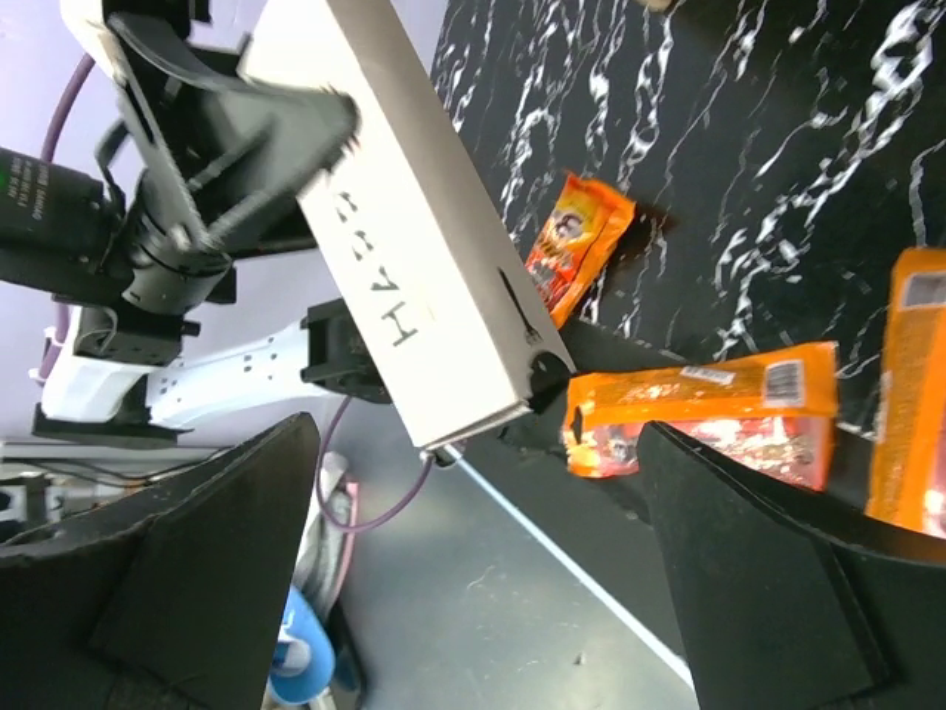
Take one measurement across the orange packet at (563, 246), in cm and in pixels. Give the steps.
Physical size ≈ 5.1 cm
Edges: (540, 235), (604, 267)
Size in pixels = √((604 − 540)² + (267 − 235)²) = 72 px
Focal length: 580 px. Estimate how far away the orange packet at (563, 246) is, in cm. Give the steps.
Depth = focal length × physical size ÷ size in pixels = 580 × 5.1 ÷ 72 = 41.1 cm
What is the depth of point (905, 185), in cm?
27.3
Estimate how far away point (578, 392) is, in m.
0.420
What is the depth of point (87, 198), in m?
0.275
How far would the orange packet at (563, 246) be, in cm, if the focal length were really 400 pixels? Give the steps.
Depth = focal length × physical size ÷ size in pixels = 400 × 5.1 ÷ 72 = 28.3 cm
